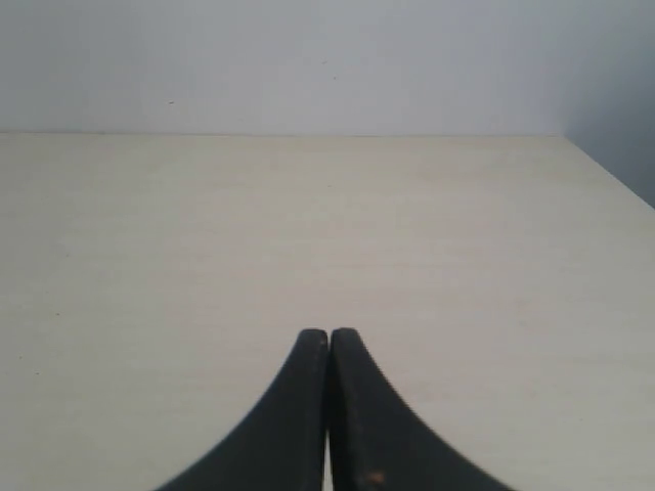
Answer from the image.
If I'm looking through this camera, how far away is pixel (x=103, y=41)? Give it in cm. 60 centimeters from the camera.
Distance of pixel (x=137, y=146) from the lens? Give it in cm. It's 63 centimeters away.
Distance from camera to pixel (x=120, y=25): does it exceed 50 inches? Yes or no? No.
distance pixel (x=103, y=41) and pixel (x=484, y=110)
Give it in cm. Roughly 48 centimeters.
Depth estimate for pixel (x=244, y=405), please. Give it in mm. Estimated at 321 millimeters.
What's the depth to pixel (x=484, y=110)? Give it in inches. Its depth is about 26 inches.
